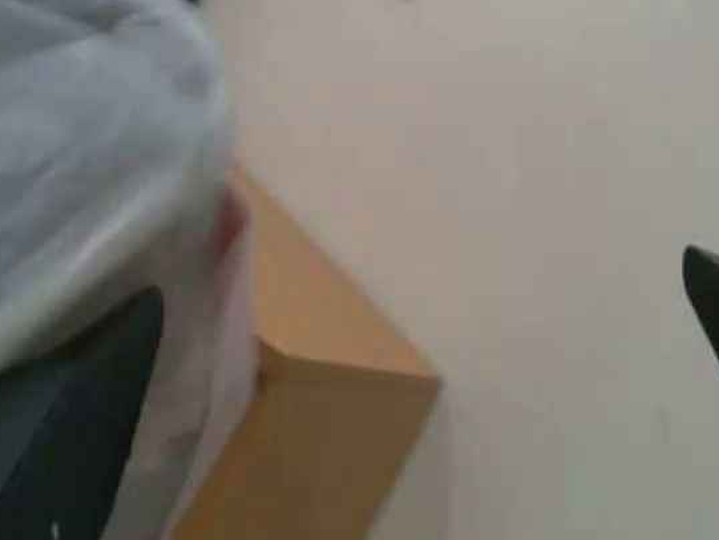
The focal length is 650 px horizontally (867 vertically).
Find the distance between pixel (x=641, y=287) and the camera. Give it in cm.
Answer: 58.0 cm
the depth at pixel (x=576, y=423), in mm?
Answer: 594 mm
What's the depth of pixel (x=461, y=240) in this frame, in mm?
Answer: 666 mm
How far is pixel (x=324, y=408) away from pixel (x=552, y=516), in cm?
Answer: 25.8 cm
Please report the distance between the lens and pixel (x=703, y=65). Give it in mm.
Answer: 573 mm
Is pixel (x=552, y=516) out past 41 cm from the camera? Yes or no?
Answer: yes
